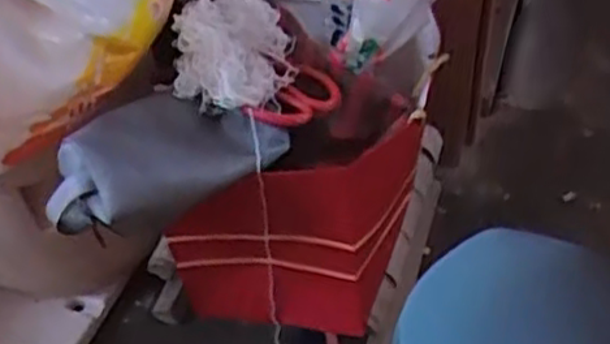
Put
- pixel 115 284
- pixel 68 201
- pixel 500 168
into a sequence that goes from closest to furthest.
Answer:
pixel 68 201 → pixel 115 284 → pixel 500 168

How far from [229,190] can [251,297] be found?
0.19 m

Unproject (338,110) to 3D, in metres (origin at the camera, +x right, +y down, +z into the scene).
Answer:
(0.029, -0.052, 0.727)

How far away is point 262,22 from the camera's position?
76.1 cm

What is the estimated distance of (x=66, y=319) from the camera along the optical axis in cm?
97.2

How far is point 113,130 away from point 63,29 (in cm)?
9.3

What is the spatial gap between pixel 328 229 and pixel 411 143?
0.10 meters

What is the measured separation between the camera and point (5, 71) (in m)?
0.67

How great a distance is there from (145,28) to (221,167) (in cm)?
13.6

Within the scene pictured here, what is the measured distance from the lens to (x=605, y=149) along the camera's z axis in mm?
1201

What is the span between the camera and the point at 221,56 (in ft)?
2.26

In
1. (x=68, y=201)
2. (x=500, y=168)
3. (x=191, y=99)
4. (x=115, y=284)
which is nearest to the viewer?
(x=68, y=201)

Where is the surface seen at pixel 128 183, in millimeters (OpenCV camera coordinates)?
(-132, 8, 632)

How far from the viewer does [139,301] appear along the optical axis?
999 mm

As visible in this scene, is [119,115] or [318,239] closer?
[119,115]

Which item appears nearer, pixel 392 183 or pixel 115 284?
pixel 392 183

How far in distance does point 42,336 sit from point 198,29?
0.45 metres

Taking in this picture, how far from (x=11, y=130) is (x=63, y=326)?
34.1cm

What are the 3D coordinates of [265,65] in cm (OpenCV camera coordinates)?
(-3.3, -9.0, 72.7)

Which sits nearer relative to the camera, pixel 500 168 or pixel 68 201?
pixel 68 201

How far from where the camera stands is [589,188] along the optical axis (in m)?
1.17

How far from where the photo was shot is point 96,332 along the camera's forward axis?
3.149 feet

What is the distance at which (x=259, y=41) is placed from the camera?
2.453 feet
